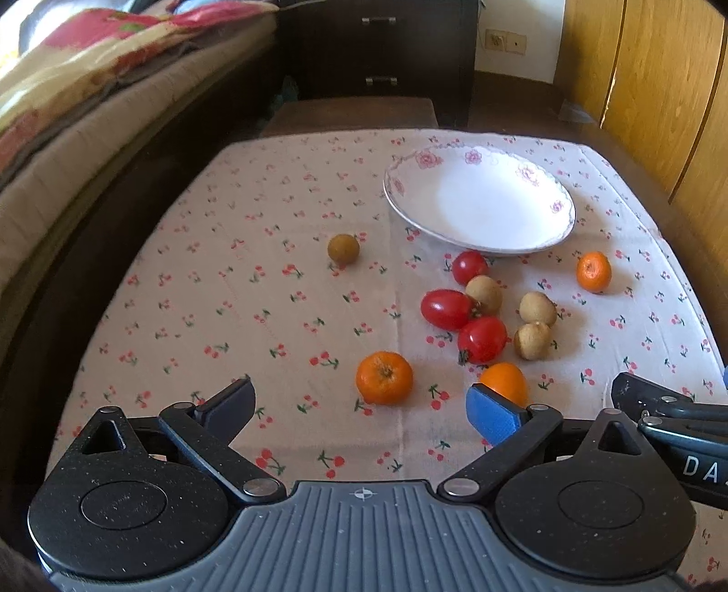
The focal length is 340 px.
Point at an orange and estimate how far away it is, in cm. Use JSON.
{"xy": [385, 379], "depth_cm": 19.7}
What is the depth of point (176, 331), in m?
0.246
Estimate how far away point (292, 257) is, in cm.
29.1
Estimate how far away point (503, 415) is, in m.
0.107
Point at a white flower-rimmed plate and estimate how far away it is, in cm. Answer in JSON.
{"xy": [478, 198], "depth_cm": 32.7}
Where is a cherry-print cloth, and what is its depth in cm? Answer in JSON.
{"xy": [233, 288], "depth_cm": 27.2}
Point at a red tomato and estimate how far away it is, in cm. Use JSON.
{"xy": [481, 340], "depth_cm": 20.6}
